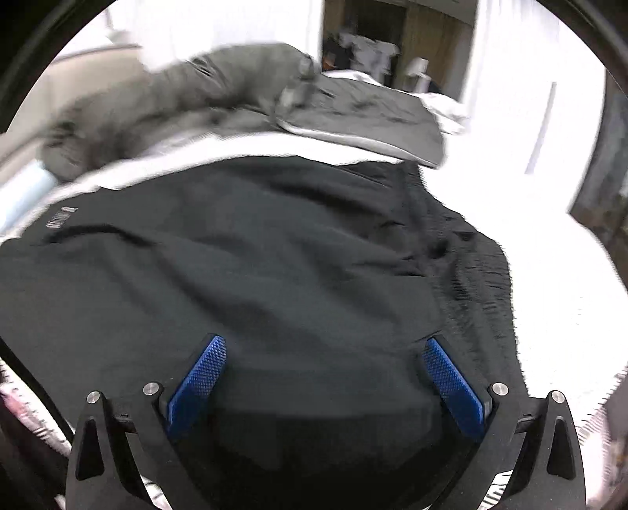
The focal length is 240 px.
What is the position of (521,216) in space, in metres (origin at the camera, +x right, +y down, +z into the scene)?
(0.360, -0.094, 0.318)

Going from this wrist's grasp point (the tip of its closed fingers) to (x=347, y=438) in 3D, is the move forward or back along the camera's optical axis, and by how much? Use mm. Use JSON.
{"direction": "back", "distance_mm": 41}

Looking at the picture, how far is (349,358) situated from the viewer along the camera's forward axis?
0.115 meters

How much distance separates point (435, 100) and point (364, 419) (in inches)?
56.95

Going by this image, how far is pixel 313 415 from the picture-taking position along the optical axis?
0.095 metres

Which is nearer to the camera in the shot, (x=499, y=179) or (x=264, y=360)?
(x=264, y=360)

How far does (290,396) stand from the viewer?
0.101 m

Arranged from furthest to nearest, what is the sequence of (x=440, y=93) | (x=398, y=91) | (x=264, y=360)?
(x=440, y=93), (x=398, y=91), (x=264, y=360)

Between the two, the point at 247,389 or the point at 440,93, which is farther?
the point at 440,93

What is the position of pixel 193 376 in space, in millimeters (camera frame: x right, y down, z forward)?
(-48, 41, 76)

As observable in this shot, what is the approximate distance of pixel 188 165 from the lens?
0.409 m

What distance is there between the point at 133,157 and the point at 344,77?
88.8 cm

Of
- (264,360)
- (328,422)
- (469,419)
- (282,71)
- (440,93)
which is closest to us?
(469,419)

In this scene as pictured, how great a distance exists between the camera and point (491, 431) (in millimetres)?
45

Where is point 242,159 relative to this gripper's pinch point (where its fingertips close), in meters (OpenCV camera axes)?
(-0.112, -0.191, 0.174)

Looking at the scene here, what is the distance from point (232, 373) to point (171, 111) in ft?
2.488

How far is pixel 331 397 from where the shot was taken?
0.332ft

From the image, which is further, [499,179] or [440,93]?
[440,93]

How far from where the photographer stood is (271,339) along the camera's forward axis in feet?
0.399

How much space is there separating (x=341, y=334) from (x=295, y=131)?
1.922 ft

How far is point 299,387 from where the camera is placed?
105mm

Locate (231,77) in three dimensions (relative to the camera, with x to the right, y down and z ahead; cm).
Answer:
(-27.7, -58.9, 53.3)

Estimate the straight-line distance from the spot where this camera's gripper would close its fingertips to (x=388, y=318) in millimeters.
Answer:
38

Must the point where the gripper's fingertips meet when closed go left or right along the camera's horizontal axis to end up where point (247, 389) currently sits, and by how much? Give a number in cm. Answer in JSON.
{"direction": "left", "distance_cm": 3.6}

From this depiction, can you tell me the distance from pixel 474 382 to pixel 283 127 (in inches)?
26.76

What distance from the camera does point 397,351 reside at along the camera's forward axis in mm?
117

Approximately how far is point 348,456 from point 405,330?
0.073m
